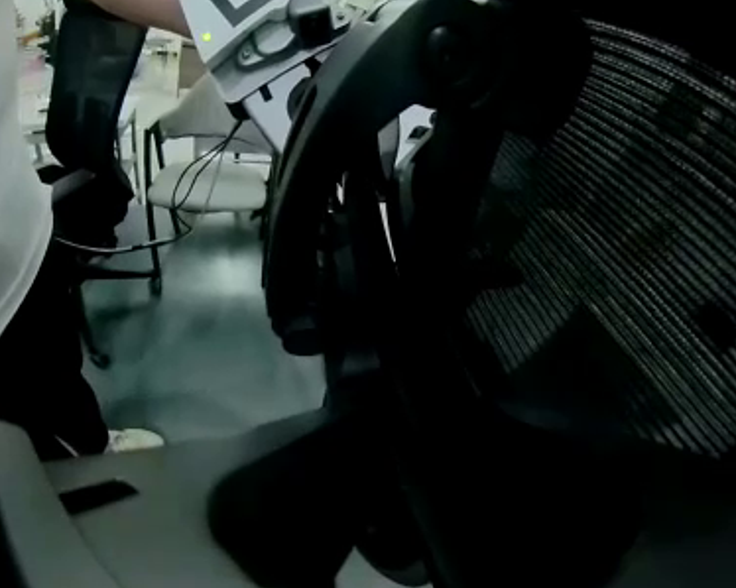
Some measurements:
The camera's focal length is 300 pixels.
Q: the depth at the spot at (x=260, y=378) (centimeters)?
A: 111.1 centimeters
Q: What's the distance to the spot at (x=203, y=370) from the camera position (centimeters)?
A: 106.6 centimeters
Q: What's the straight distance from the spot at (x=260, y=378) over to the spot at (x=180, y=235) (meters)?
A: 0.901 meters
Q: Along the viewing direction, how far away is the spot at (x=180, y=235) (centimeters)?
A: 145.3 centimeters
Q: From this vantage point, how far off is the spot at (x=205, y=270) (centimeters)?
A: 137.3 centimeters
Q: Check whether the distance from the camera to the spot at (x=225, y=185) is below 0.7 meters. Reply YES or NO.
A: NO
